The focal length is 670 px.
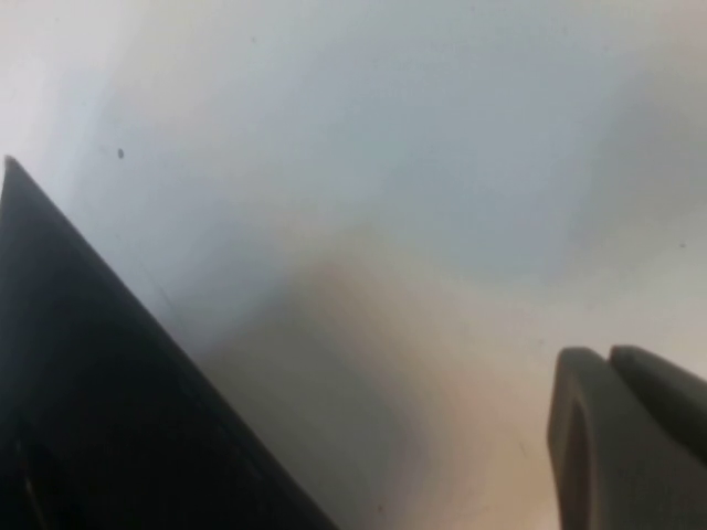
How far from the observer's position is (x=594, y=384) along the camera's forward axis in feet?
0.33

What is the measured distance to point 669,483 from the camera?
0.245 feet

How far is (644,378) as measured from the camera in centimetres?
10.3

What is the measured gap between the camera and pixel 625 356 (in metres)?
0.11

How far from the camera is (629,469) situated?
7.8cm

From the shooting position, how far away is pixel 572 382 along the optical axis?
0.11 meters

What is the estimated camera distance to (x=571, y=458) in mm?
107

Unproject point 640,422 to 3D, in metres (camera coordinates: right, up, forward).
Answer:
(0.038, -0.019, 0.089)

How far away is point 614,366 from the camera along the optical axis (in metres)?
0.11

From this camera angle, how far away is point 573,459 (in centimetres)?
10.6
